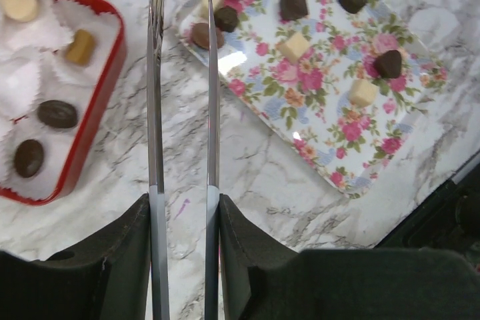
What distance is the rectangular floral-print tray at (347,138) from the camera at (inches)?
13.7 inches.
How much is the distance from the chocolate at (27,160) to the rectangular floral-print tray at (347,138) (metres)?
0.348 metres.
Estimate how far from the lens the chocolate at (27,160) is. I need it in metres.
0.264 metres.
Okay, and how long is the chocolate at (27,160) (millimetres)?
35 millimetres.
